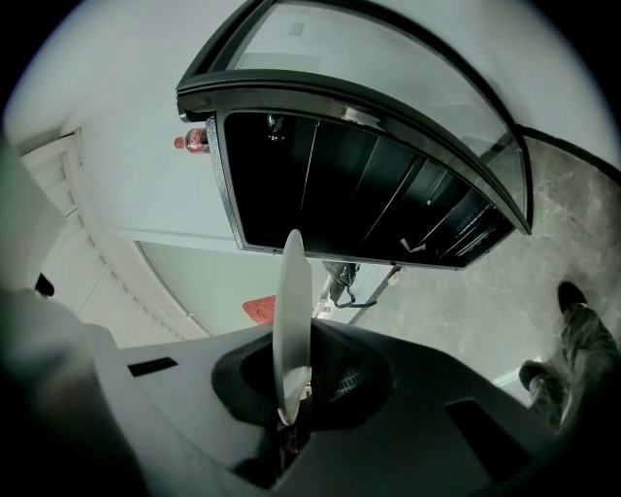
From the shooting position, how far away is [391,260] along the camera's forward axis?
0.473m

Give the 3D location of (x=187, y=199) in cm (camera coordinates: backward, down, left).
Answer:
(-62.2, -25.1, 64.0)

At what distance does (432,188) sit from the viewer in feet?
1.771

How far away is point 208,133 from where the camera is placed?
0.173m

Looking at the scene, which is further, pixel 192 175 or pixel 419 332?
pixel 419 332

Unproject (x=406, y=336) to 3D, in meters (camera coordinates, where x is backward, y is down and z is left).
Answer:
(-0.911, 0.685, -0.741)

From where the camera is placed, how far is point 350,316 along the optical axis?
1628 mm

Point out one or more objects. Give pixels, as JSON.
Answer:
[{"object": "wedge", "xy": [259, 309]}, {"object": "plate", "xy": [292, 312]}]

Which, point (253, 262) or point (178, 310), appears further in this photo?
point (178, 310)

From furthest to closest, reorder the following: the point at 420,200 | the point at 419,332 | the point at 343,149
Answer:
the point at 419,332
the point at 420,200
the point at 343,149

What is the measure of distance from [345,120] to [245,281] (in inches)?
56.53

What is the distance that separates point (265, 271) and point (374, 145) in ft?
3.788

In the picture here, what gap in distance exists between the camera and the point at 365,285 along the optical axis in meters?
1.195

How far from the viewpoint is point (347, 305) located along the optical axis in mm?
1351

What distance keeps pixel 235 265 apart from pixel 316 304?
1016 millimetres

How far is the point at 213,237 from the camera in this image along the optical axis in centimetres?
82.1

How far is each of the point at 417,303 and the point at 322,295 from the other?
94.2 cm

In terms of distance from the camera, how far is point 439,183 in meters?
0.519
